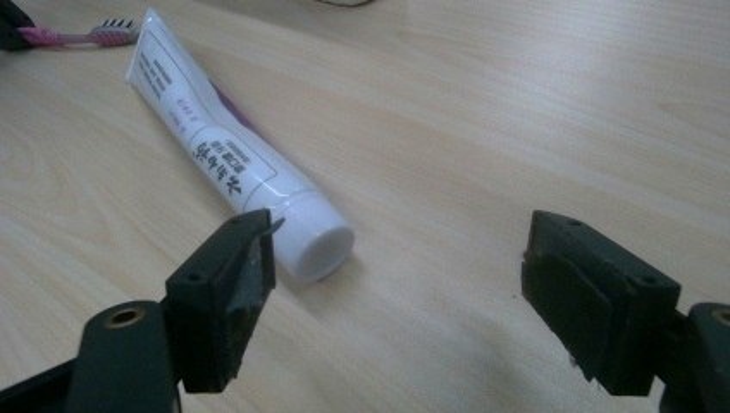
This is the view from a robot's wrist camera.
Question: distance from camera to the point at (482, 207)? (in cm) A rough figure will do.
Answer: 15

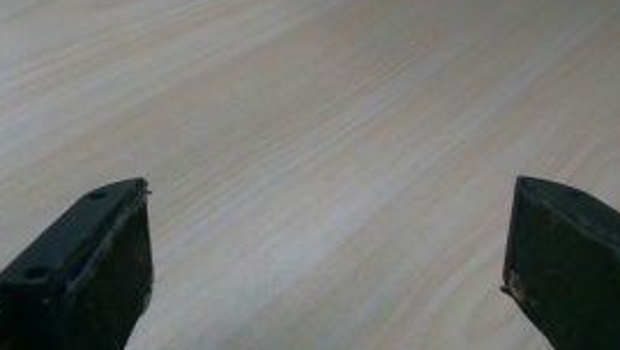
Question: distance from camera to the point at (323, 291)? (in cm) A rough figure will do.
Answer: 14

